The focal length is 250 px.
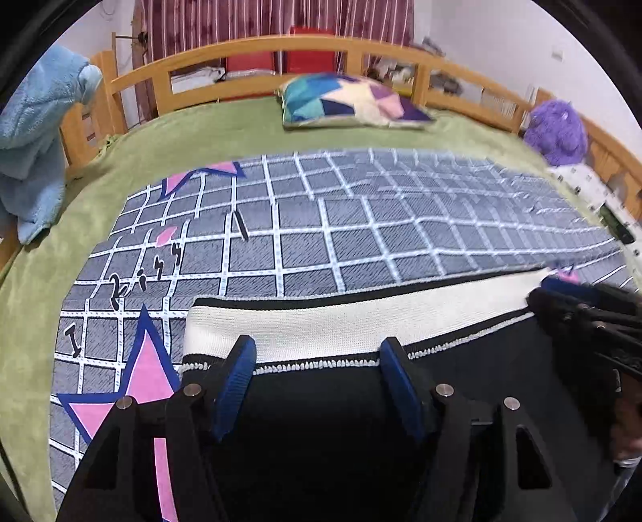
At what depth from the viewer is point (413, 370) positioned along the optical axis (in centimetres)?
8.6

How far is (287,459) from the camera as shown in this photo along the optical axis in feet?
0.283

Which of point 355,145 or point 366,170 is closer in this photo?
point 366,170

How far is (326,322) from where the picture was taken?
5.09 inches

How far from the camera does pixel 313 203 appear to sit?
0.755 feet

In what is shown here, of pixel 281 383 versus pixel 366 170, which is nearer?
pixel 281 383

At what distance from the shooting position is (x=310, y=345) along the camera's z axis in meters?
0.121

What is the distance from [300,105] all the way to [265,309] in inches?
18.90

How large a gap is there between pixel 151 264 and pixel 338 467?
204mm

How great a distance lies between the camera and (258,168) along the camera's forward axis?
29.7cm

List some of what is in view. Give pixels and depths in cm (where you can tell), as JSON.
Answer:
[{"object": "white waistband", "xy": [345, 325], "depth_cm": 12.8}, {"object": "grey checked blanket", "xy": [361, 225], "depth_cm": 21.0}, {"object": "black pants", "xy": [361, 422], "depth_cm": 9.7}, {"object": "patterned pillow", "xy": [353, 102], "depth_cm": 43.8}, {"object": "wooden headboard rail", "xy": [281, 44]}, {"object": "bed", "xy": [241, 129], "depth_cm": 44.9}]

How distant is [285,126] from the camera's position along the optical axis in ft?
1.446

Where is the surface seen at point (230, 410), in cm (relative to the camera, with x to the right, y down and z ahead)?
(-3.1, 4.7, 7.6)

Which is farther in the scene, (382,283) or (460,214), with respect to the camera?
(460,214)

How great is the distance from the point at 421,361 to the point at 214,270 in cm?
15.5

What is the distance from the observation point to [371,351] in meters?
0.120

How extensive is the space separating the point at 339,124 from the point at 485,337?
1.600 ft

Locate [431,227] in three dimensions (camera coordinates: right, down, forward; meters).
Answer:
(0.109, -0.050, 0.215)
